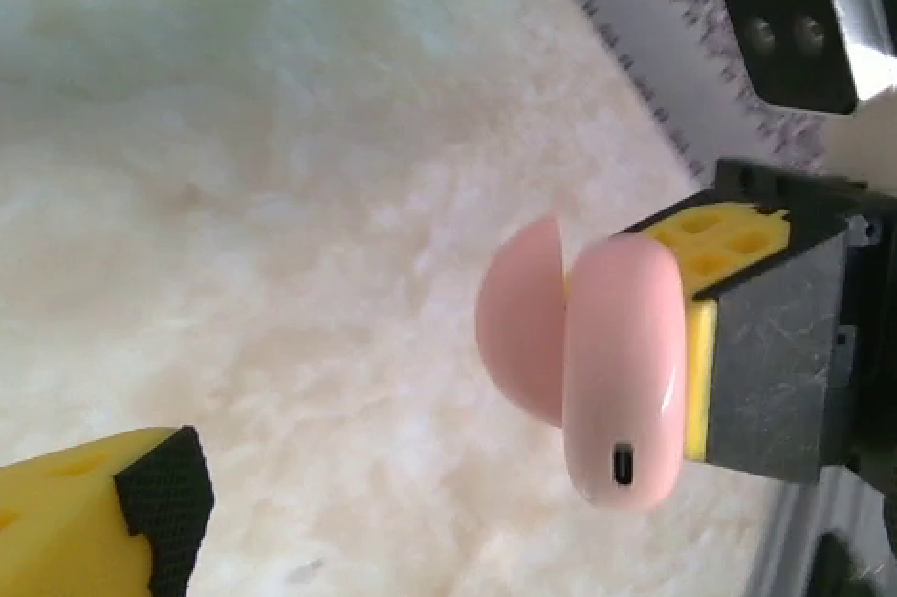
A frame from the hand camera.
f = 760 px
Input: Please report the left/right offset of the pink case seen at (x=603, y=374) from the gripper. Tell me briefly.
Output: 0.9 cm right, more or less.
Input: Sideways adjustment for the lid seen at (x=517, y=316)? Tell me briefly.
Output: 0.6 cm left, roughly.
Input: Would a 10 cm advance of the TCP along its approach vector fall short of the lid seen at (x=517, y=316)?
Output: Nope.
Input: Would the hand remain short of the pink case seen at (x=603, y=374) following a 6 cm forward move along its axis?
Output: Nope.
